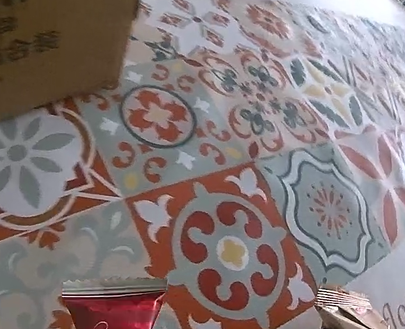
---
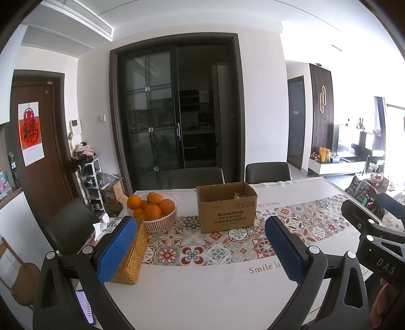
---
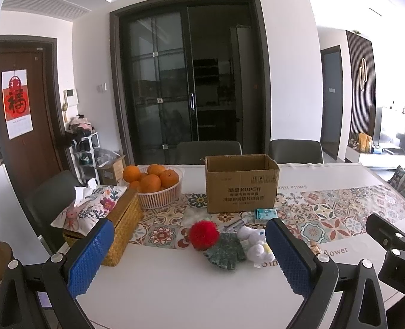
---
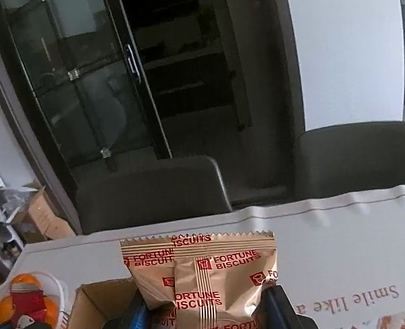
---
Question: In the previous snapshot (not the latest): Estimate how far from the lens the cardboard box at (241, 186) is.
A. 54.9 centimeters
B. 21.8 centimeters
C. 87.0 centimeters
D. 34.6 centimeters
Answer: A

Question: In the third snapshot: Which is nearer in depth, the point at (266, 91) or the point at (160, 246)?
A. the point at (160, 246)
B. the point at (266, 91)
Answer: A

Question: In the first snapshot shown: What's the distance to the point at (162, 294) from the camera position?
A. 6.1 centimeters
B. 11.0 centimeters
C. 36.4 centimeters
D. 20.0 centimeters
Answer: B

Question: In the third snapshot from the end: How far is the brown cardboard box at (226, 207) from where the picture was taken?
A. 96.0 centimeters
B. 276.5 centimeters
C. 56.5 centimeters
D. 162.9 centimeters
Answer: C

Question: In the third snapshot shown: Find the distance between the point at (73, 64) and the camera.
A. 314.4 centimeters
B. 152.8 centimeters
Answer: B

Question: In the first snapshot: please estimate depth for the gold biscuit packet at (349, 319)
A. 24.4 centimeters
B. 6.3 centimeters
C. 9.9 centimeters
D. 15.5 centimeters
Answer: D

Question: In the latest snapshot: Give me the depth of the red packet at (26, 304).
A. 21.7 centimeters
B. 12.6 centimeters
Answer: B

